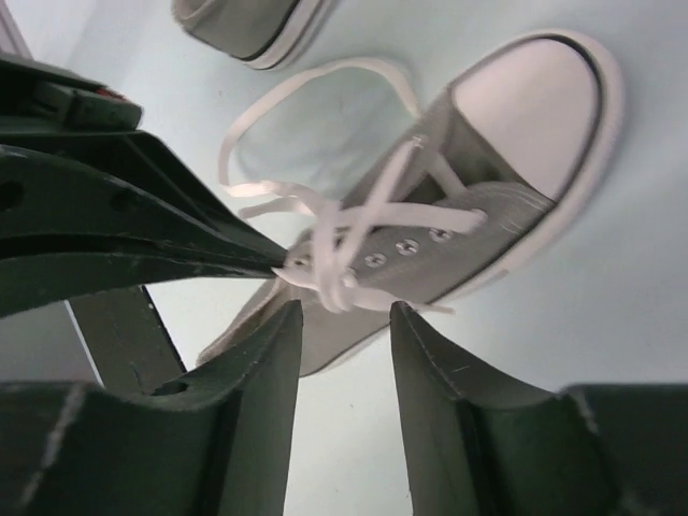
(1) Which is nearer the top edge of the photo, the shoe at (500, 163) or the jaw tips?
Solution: the shoe at (500, 163)
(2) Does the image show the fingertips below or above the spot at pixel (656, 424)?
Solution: above
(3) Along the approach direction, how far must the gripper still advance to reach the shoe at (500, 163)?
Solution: 69 millimetres
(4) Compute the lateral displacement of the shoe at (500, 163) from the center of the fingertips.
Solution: right 68 millimetres
